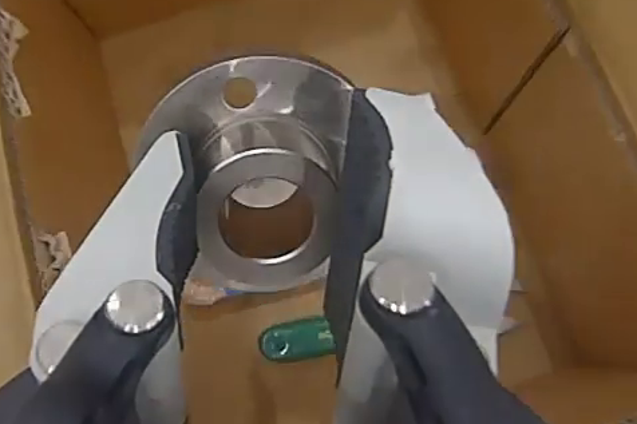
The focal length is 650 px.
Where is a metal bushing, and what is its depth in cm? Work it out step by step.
Pixel: (260, 121)
Edges: (222, 286), (254, 54)
Size in pixels = sqrt((254 - 222)^2 + (286 - 54)^2) = 234 px
True size: about 4.7 cm
Distance = focal length * true size / size in pixels = 650 * 4.7 / 234 = 13.1 cm
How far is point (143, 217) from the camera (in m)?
0.103
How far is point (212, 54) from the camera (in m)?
0.437
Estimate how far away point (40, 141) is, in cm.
29.3
